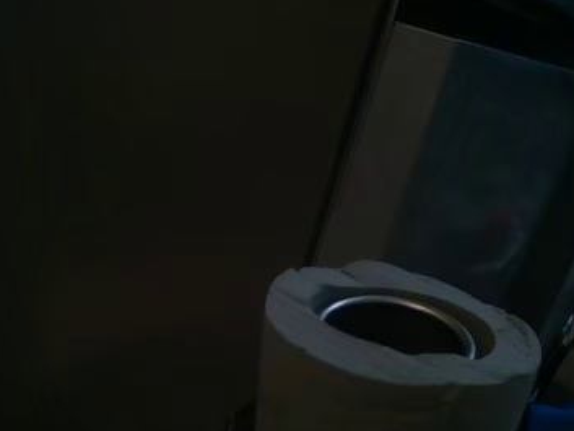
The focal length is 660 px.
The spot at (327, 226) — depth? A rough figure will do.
19 inches
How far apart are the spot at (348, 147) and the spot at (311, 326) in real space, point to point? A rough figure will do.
16 inches
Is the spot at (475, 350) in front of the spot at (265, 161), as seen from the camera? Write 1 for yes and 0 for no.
1
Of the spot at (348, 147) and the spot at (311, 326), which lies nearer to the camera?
The spot at (311, 326)
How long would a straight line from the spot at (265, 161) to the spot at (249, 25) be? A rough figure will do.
4 inches
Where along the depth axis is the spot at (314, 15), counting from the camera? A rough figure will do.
18 inches
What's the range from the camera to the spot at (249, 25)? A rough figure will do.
19 inches
